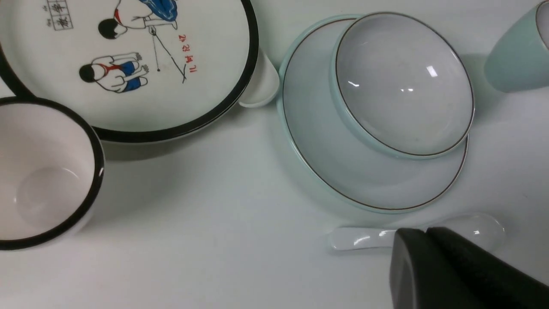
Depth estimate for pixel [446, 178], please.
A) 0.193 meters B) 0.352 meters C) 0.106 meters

B)

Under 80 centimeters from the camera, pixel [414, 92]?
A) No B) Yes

B)

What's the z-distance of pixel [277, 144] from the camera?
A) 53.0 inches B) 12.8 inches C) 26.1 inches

B)

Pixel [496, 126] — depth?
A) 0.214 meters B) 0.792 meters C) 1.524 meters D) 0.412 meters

D)

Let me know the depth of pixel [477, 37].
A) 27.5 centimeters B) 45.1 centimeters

B)

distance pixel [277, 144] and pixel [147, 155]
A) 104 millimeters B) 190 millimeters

A)

